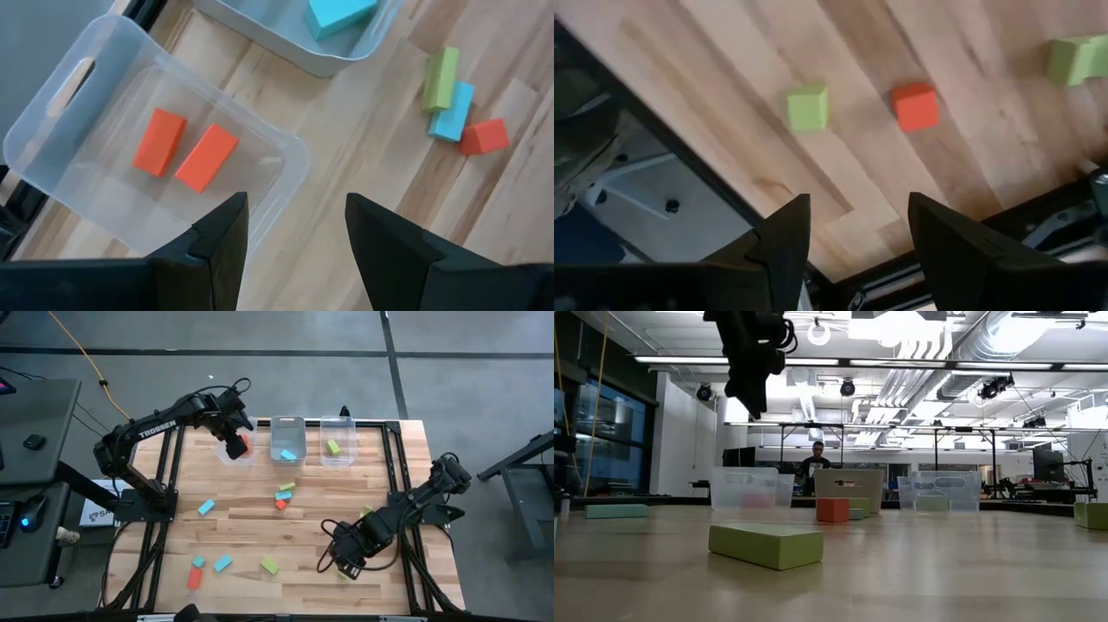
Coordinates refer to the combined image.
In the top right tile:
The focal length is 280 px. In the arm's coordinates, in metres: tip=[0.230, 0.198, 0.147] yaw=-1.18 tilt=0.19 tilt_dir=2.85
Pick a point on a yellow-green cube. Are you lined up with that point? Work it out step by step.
Yellow-green cube: pixel (809, 108)
Going straight down, the gripper lands at: (870, 92)
Offset right in the picture ~ -0.046 m
Offset up in the picture ~ -0.005 m
Picture right, in the arm's axes = (cos(yaw), sin(yaw)) = (cos(-1.18), sin(-1.18)) = (0.381, -0.925)
Picture up, in the arm's axes = (-sin(yaw), cos(yaw)) = (0.925, 0.381)
Move = offset right * picture right + offset up * picture up = -0.046 * (0.381, -0.925) + (-0.005) * (0.925, 0.381) = (-0.022, 0.041) m
Target = tip + move = (0.230, 0.198) + (-0.022, 0.041) = (0.208, 0.239) m
Length of the move = sqrt((-0.022)**2 + 0.041**2) = 0.047 m
Lined up (within 0.02 m)? 0.047 >= 0.02, so no
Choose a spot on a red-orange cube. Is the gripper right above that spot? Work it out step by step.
Red-orange cube: pixel (914, 106)
Going straight down, the gripper lands at: (870, 92)
Offset right in the picture ~ 0.035 m
Offset up in the picture ~ -0.002 m
Picture right, in the arm's axes = (cos(yaw), sin(yaw)) = (cos(-1.18), sin(-1.18)) = (0.381, -0.925)
Picture up, in the arm's axes = (-sin(yaw), cos(yaw)) = (0.925, 0.381)
Move = offset right * picture right + offset up * picture up = 0.035 * (0.381, -0.925) + (-0.002) * (0.925, 0.381) = (0.011, -0.033) m
Target = tip + move = (0.230, 0.198) + (0.011, -0.033) = (0.241, 0.165) m
Length of the move = sqrt(0.011**2 + (-0.033)**2) = 0.035 m
Lined up (within 0.02 m)? 0.035 >= 0.02, so no
